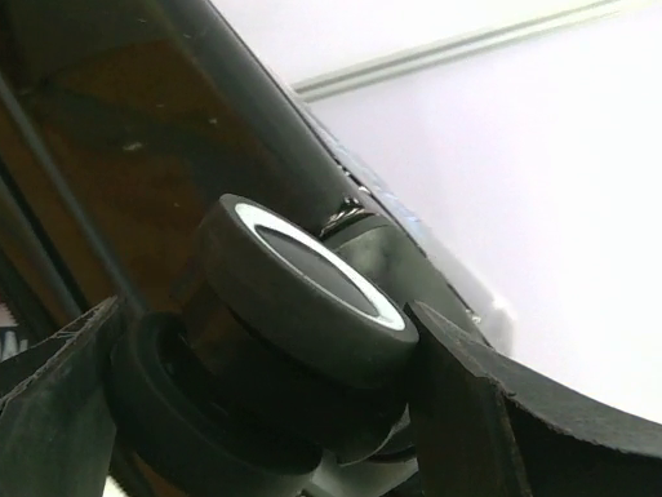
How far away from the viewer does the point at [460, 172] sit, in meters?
Around 0.910 m.
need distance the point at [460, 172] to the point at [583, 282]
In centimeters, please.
~24.5 cm
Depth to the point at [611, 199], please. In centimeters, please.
The point at [611, 199] sits about 87.1 cm away.
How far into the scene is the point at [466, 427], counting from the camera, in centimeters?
Roughly 9.9 cm from the viewpoint.
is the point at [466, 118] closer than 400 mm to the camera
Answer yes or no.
No.
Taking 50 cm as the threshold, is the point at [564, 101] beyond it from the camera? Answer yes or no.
Yes.
